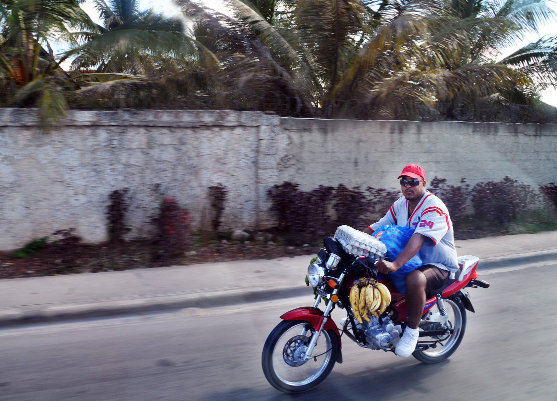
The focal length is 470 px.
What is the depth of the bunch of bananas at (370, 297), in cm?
332.2
